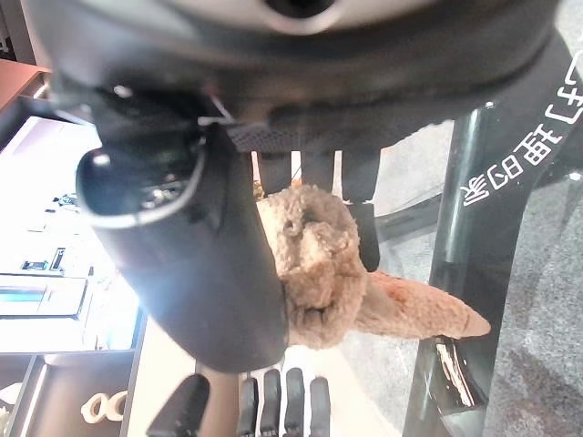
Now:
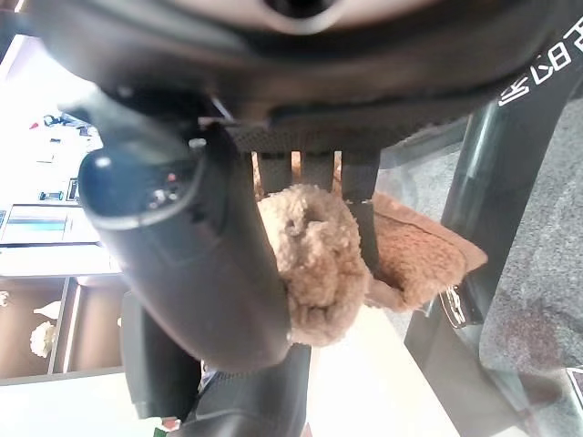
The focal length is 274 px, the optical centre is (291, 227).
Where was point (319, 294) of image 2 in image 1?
moved
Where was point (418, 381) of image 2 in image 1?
out of view
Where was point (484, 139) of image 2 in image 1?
[458, 222]
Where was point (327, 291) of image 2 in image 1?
moved
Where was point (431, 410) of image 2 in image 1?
out of view
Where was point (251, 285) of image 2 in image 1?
on the gripper
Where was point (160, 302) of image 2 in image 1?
on the gripper
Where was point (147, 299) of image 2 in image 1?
on the gripper
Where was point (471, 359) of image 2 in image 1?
out of view
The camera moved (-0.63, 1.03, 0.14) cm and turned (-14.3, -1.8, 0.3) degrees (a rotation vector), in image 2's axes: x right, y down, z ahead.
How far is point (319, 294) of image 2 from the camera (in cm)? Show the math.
Same point in image 1: it moved, so can't triangulate
Estimated depth ≈ 7.6 cm
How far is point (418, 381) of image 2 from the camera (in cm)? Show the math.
Same point in image 1: out of view, so can't triangulate
Estimated depth ≈ 30.5 cm
